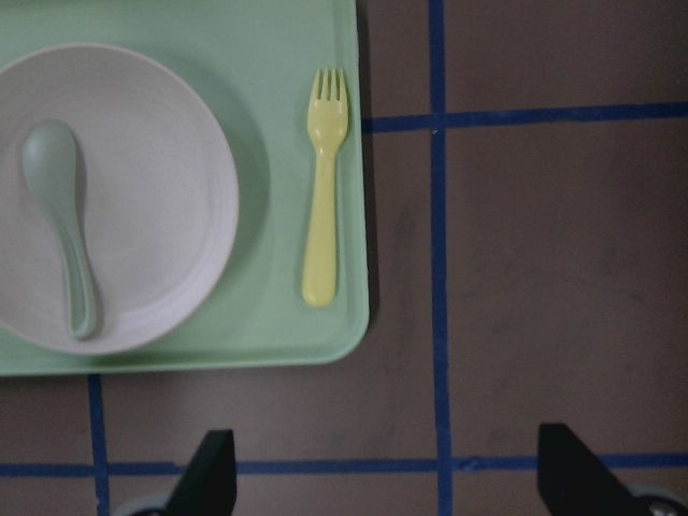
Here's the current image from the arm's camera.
**Question:** How much reach is still needed along the approach axis to get level with the plate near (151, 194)?
**Answer:** 18.3 cm.

**Question:** Would the gripper have to move left or right to meet the plate?
**Answer:** Left.

